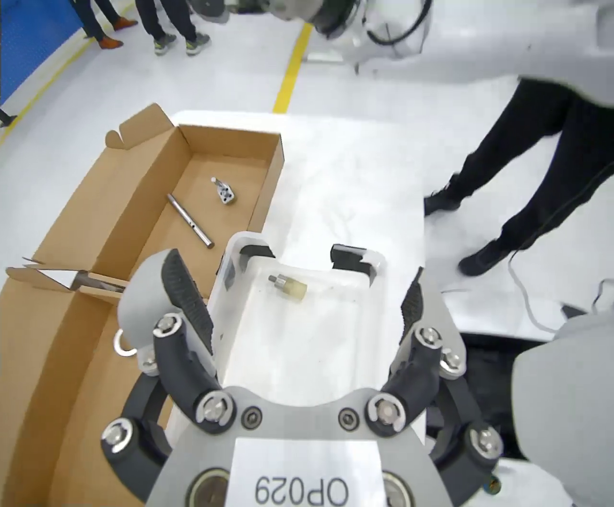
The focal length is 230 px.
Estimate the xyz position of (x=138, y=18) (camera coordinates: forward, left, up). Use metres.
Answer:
(2.187, 1.712, 2.563)

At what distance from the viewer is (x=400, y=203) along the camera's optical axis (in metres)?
0.414

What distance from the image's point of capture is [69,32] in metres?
1.897

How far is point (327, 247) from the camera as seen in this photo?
1.267 feet

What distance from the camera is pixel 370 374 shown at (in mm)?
309

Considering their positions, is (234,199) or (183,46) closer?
(234,199)

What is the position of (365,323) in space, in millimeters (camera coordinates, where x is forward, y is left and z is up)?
(336, -98, -95)

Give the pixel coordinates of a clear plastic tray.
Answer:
[307,339]

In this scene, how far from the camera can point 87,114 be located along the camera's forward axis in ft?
5.191

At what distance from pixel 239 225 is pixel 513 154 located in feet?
3.170

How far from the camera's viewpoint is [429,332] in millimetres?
81

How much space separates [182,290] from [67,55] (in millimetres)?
3573

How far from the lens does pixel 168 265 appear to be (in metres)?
0.095

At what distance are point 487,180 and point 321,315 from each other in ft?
3.372

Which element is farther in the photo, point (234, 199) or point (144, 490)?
point (234, 199)

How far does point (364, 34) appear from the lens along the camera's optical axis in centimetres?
23.4

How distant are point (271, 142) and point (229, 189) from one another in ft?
0.388

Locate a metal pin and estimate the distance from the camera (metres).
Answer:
[191, 221], 0.406 metres

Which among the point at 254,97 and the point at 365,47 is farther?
the point at 254,97
